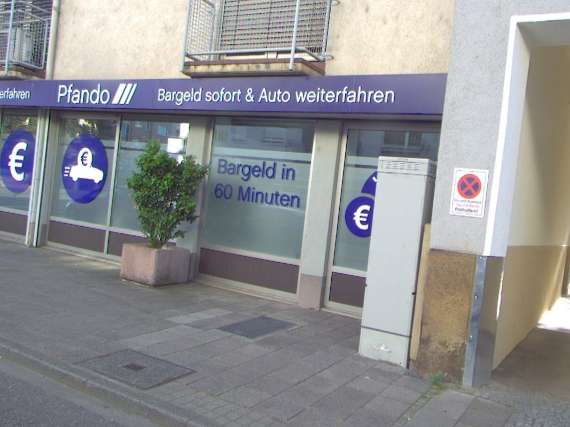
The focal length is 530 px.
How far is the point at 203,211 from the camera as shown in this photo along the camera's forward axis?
810 centimetres

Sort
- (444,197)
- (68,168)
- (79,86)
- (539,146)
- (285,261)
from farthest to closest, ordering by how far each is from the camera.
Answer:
1. (68,168)
2. (79,86)
3. (285,261)
4. (539,146)
5. (444,197)

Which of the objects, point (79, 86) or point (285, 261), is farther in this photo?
point (79, 86)

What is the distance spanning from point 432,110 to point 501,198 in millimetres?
1588

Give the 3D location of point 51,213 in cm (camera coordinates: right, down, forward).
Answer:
(-427, 0, 1010)

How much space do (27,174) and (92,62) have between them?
2577mm

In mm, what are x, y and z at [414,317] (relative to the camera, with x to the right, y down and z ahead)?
(1208, 928, 4799)

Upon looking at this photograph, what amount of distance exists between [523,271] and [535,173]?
1151mm

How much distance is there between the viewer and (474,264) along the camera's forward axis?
14.5 ft

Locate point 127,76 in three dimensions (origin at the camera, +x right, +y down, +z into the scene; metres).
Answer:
(-2.59, -2.18, 9.05)

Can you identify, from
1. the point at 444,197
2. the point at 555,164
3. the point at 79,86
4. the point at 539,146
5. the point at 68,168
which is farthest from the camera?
the point at 68,168

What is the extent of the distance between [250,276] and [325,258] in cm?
129

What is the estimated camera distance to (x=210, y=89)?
24.4 ft

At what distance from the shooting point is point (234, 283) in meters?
7.70

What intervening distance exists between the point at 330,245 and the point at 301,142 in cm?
396

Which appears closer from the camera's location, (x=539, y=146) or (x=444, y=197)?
(x=444, y=197)

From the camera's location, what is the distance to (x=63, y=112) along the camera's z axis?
32.3 feet

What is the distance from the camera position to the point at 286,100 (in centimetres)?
673

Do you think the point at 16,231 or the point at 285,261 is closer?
the point at 285,261

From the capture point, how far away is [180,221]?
7.65m

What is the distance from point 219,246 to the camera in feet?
26.0

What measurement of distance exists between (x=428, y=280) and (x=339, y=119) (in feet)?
9.21

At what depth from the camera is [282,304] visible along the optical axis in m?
7.13
